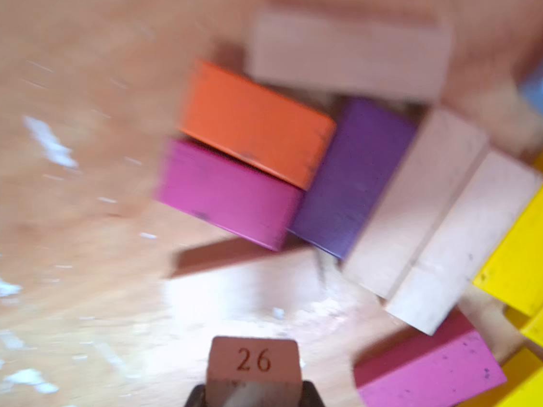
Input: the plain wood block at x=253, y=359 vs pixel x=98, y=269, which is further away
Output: pixel x=98, y=269
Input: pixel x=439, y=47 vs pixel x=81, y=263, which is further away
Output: pixel x=81, y=263
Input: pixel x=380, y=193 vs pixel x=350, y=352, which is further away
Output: pixel x=350, y=352
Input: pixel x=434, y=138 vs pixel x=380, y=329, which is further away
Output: pixel x=380, y=329
